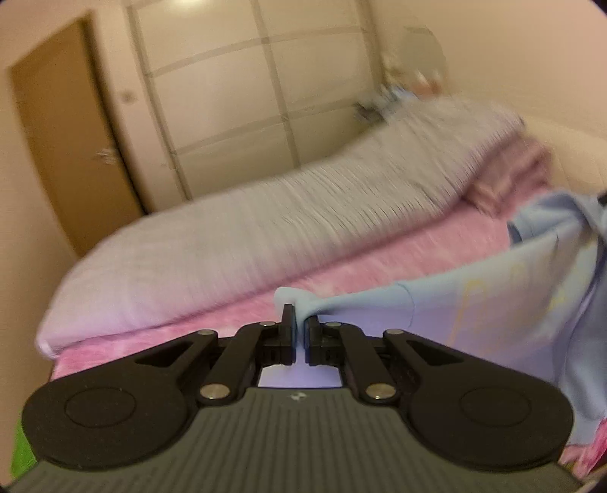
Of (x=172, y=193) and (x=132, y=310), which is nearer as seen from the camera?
(x=132, y=310)

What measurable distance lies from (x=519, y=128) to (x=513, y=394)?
1144 mm

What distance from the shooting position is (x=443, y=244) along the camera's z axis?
719 mm

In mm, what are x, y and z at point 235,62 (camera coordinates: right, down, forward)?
(-408, -1256, 1574)

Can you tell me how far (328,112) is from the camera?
1.938 meters

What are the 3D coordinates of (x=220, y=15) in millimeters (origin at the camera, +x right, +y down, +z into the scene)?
(-500, -1560, 1357)

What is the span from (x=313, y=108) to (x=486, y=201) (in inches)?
59.89

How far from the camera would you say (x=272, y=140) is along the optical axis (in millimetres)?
1928

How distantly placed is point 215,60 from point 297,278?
5.338 feet

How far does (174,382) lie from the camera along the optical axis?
0.206ft

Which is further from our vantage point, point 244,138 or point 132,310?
point 244,138

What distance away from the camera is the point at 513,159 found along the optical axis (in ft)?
2.366

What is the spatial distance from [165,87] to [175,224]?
1218 millimetres

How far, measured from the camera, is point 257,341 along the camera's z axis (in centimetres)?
9.3

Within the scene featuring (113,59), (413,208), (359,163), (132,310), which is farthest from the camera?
(113,59)

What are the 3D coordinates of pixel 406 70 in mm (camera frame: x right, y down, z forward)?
(689, -1128, 1429)

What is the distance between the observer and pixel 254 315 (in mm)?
674

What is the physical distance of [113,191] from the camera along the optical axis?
1629mm

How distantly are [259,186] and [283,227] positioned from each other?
0.340 meters

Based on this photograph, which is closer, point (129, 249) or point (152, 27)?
point (129, 249)

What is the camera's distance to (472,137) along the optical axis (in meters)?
0.748

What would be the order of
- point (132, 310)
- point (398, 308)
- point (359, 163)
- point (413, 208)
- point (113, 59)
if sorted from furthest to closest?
1. point (113, 59)
2. point (359, 163)
3. point (413, 208)
4. point (132, 310)
5. point (398, 308)

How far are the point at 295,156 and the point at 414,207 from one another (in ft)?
4.581
